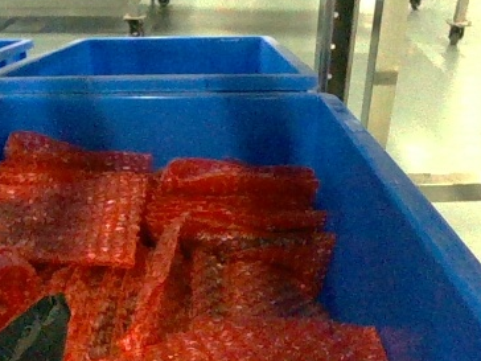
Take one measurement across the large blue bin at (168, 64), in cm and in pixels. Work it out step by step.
Real size ≈ 34.4 cm
Opposite edges: (12, 65), (304, 64)
Size in the image = √((304 − 12)² + (65 − 64)²) = 292 px
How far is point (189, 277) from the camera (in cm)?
37.0
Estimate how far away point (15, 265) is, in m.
0.327
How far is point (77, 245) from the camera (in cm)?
37.7
